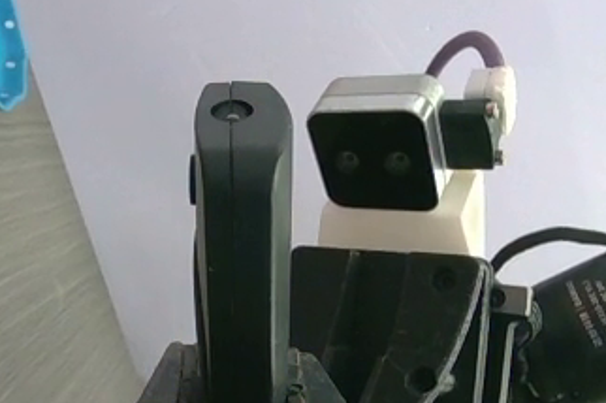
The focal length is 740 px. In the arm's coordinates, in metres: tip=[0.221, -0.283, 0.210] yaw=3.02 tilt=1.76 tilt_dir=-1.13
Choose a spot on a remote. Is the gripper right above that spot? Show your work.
Remote: pixel (241, 215)
Where the gripper would land: left of the image
Gap right in the image ≈ -0.038 m, after correcting for the viewing angle (in raw pixels, the point is right of the landing spot)
Gap up in the image ≈ -0.048 m
Image right, in the arm's axes = (cos(yaw), sin(yaw)) = (cos(3.02), sin(3.02)) = (-0.993, 0.121)
Image up, in the arm's axes = (-sin(yaw), cos(yaw)) = (-0.121, -0.993)
Move = gap right × image right + gap up × image up = -0.038 × (-0.993, 0.121) + (-0.048) × (-0.121, -0.993) = (0.044, 0.043) m
Target = tip + move = (0.221, -0.283) + (0.044, 0.043) = (0.265, -0.240) m
Length of the move = √(0.044² + 0.043²) = 0.062 m
Lined up (within 0.02 m)? 0.062 ≥ 0.02, so no
